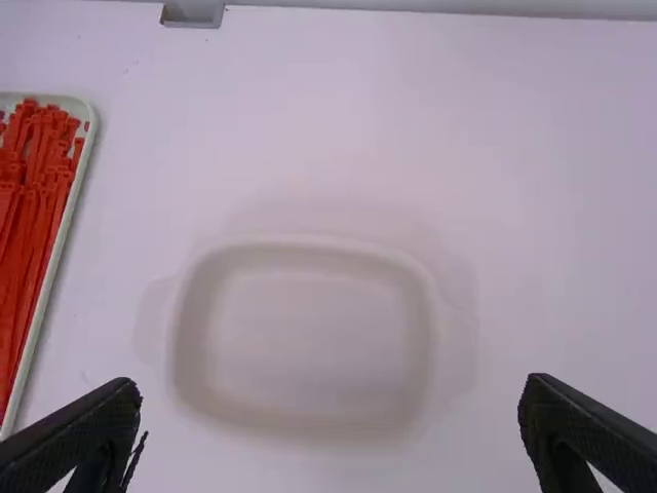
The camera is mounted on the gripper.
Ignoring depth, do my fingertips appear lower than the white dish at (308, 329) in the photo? Yes.
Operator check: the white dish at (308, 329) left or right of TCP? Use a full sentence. To grasp the white dish at (308, 329), the jaws have to slide left.
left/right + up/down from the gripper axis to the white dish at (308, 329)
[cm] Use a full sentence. To line the gripper up with the white dish at (308, 329) in its own frame, it should move 1.8 cm to the left and 12.0 cm down.
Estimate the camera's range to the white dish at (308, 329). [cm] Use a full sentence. Measured from the camera, the white dish at (308, 329) is 31.5 cm away.
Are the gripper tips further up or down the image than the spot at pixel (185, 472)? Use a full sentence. In the image, the gripper tips appear further up.
